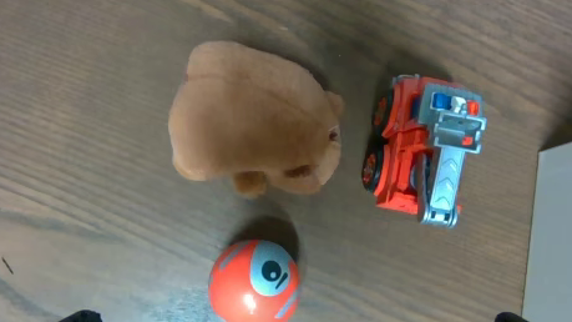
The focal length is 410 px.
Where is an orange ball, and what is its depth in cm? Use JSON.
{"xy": [253, 285], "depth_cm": 23.5}
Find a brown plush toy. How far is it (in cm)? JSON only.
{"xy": [256, 114], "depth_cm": 21.4}
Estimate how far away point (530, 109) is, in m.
0.321
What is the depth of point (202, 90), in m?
0.219
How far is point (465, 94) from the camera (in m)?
0.244
